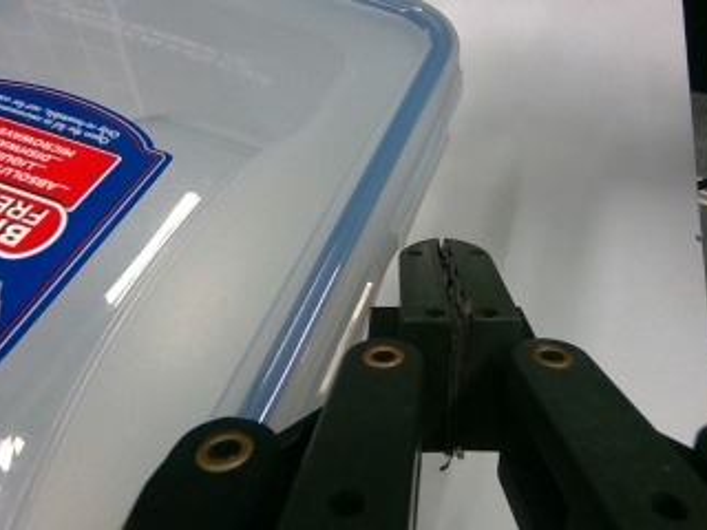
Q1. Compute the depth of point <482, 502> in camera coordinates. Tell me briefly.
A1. Somewhere near 0.121m.

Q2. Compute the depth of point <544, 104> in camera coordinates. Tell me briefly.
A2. Somewhere near 0.214m.

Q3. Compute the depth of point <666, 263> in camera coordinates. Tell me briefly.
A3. Somewhere near 0.166m.

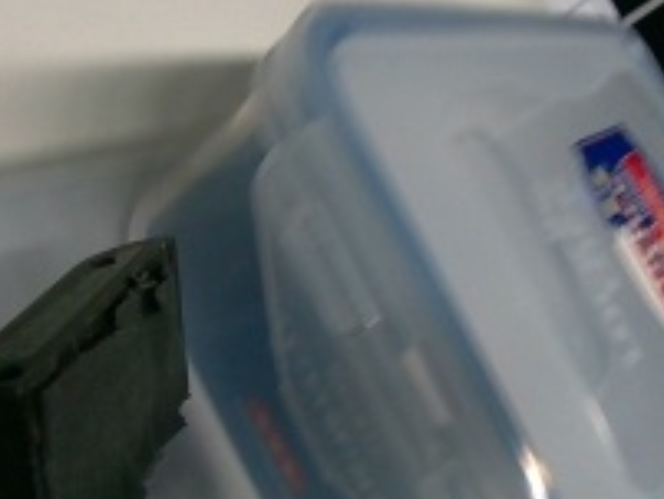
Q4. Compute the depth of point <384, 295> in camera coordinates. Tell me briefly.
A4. Somewhere near 0.097m.

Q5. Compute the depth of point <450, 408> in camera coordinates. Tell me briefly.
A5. Somewhere near 0.096m.

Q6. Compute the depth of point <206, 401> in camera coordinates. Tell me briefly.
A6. Somewhere near 0.145m.

